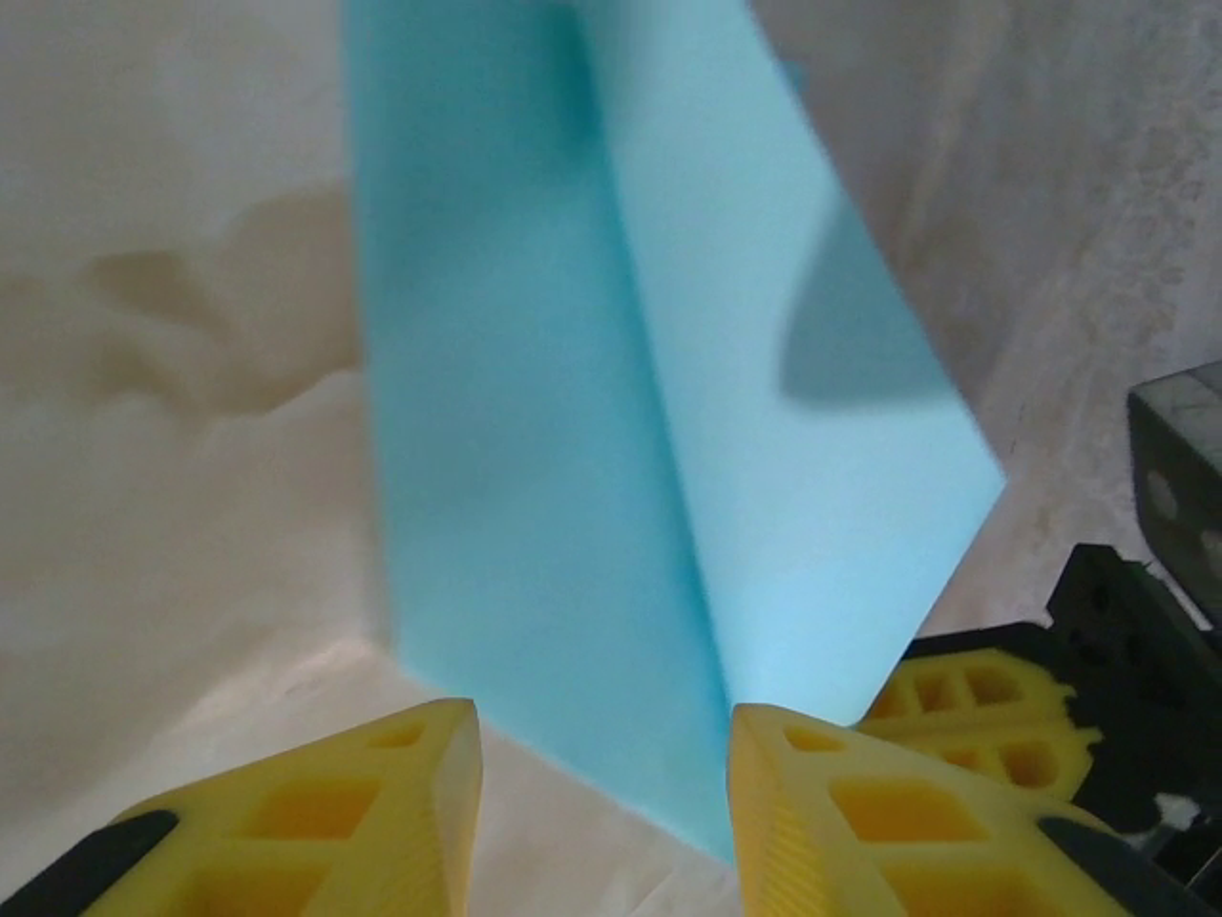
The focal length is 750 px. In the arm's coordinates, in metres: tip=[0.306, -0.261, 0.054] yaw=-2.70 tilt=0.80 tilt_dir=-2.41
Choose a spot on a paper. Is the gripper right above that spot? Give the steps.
Paper: at (690, 476)
Going straight down, the gripper lands at: (434, 633)
Error right in the picture: about 0.053 m
Error up in the picture: about 0.018 m
Picture right, in the arm's axes = (cos(yaw), sin(yaw)) = (cos(-2.70), sin(-2.70)) = (-0.904, -0.427)
Picture up, in the arm's axes = (-sin(yaw), cos(yaw)) = (0.427, -0.904)
Move = error right * picture right + error up * picture up = 0.053 * (-0.904, -0.427) + 0.018 * (0.427, -0.904) = (-0.040, -0.039) m
New position = tip + move = (0.306, -0.261) + (-0.040, -0.039) = (0.266, -0.300) m
Distance to move = sqrt((-0.040)^2 + (-0.039)^2) = 0.056 m
Lined up (within 0.02 m)? 0.056 >= 0.02, so no
